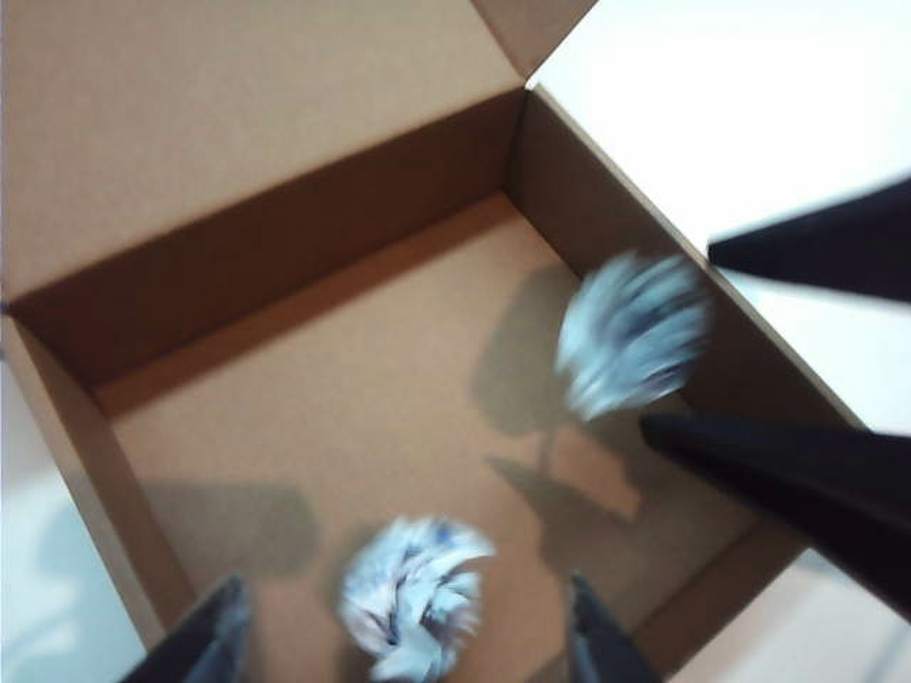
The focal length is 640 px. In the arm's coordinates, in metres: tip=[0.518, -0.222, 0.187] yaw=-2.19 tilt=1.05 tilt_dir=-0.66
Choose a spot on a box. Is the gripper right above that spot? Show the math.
Box: pixel (305, 231)
Where the gripper would land: (400, 665)
Offset right in the image ≈ -0.047 m
Offset up in the image ≈ 0.145 m
Image right, in the arm's axes = (cos(yaw), sin(yaw)) = (cos(-2.19), sin(-2.19)) = (-0.580, -0.814)
Image up, in the arm's axes = (-sin(yaw), cos(yaw)) = (0.814, -0.580)
Move = offset right × image right + offset up × image up = -0.047 × (-0.580, -0.814) + 0.145 × (0.814, -0.580) = (0.145, -0.046) m
New position = tip + move = (0.518, -0.222) + (0.145, -0.046) = (0.663, -0.268) m
Length of the move = √(0.145² + (-0.046)²) = 0.152 m
Lined up (within 0.02 m)? 0.152 ≥ 0.02, so no
